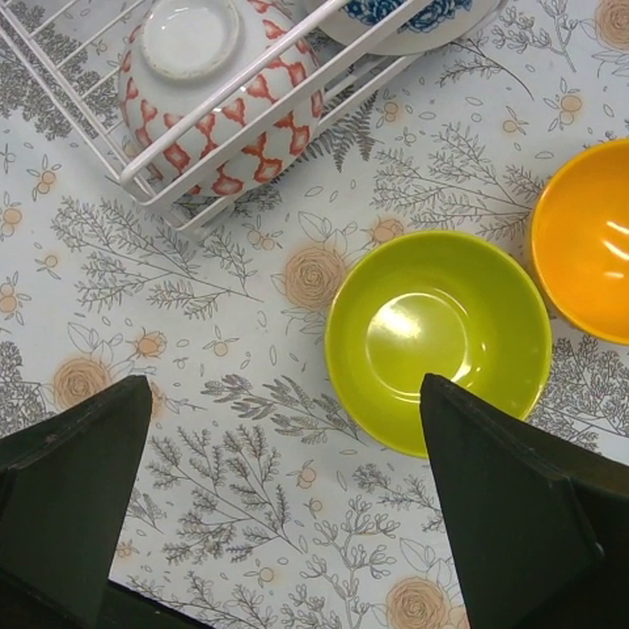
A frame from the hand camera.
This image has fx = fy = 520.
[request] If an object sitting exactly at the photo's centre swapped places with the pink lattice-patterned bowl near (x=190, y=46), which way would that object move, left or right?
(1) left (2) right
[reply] 1
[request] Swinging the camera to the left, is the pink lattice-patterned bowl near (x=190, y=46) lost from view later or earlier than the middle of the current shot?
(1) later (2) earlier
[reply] 1
